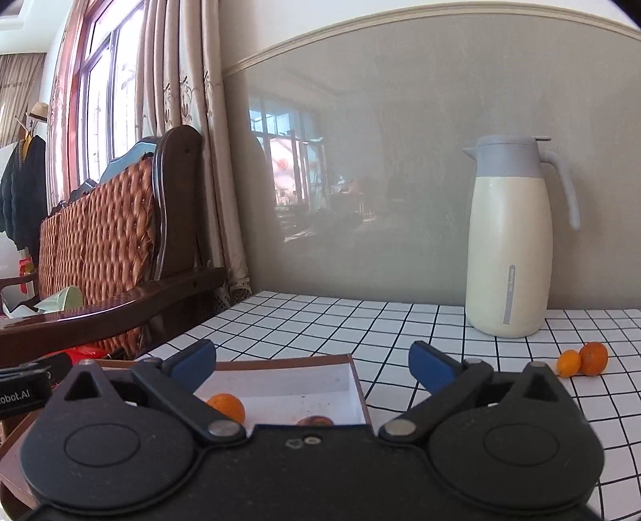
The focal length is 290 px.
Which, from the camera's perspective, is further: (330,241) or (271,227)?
(271,227)

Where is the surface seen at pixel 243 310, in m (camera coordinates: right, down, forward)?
(-0.135, 0.074, 0.560)

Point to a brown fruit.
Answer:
[314,421]

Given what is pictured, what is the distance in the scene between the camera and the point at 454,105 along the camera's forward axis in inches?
16.37

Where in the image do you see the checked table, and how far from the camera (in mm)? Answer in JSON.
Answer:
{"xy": [360, 320], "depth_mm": 473}

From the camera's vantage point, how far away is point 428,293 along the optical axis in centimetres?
52.4

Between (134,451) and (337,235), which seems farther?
(337,235)

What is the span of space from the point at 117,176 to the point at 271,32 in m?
0.55

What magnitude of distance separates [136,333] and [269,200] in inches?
16.51

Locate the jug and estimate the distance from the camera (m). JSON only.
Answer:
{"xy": [510, 240], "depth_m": 0.317}

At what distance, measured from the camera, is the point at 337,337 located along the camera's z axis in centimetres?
42.6

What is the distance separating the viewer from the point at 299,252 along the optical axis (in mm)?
640

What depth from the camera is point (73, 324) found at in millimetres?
343

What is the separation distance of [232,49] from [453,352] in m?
0.83

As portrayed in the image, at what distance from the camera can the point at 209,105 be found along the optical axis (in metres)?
0.59

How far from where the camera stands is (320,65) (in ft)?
1.66

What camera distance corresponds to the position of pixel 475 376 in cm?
7.6

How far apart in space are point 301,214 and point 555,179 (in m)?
0.50

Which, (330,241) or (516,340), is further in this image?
(330,241)

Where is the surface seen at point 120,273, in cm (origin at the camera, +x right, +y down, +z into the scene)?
(-46.0, 0.5, 60.7)
